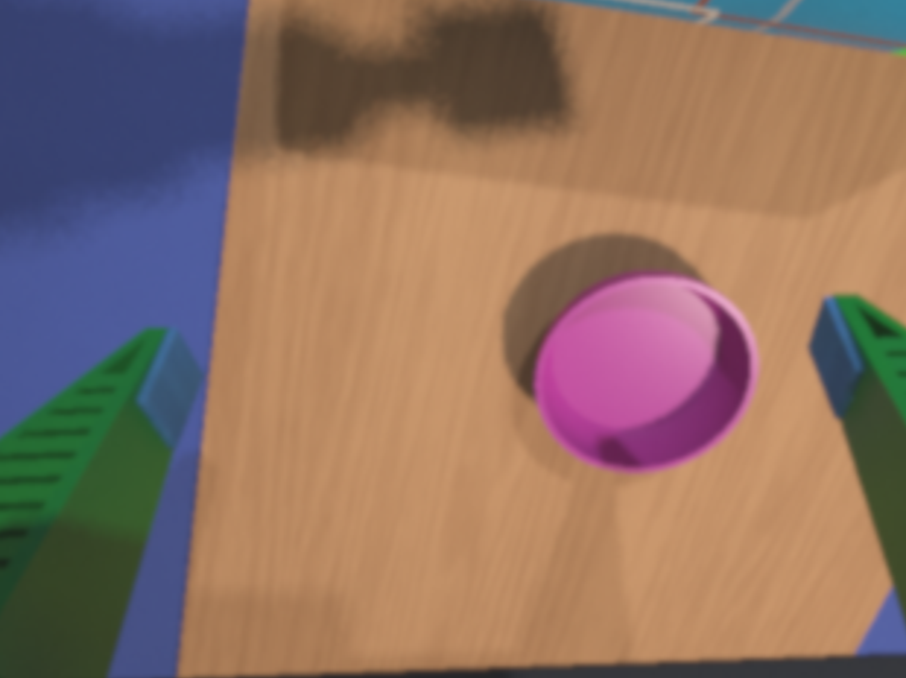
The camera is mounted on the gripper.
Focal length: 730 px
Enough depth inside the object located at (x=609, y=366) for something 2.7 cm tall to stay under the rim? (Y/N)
N
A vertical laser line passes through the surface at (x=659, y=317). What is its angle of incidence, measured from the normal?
0°
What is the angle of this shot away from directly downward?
28°
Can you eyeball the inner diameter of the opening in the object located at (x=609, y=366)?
5.8 cm
